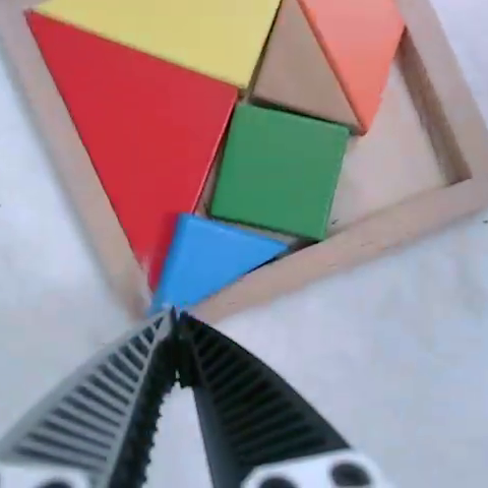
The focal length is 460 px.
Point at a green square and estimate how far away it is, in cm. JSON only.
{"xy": [279, 170], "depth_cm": 13.8}
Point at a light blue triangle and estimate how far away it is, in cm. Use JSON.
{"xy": [209, 260], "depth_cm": 14.0}
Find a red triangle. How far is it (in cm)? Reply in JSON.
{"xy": [133, 131], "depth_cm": 13.9}
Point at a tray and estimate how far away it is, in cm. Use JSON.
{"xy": [454, 102], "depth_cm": 13.7}
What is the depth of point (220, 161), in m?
0.144
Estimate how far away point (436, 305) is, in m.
0.148
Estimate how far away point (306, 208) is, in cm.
13.9
